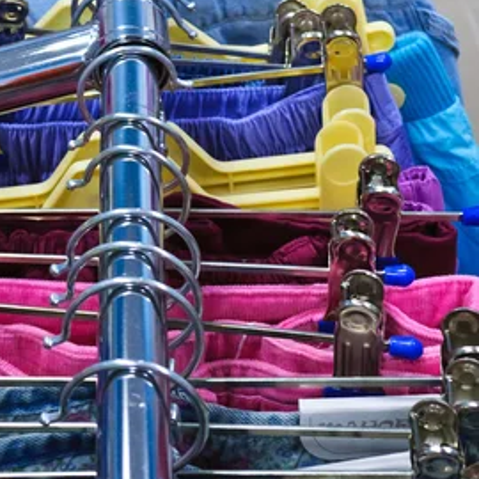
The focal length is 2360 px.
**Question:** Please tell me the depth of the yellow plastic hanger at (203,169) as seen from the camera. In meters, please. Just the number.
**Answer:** 1.25

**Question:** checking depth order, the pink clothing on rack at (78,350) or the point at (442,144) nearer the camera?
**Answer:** pink clothing on rack at (78,350)

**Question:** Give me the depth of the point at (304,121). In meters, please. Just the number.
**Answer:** 1.28

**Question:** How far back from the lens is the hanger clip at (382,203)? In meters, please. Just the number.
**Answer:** 1.16

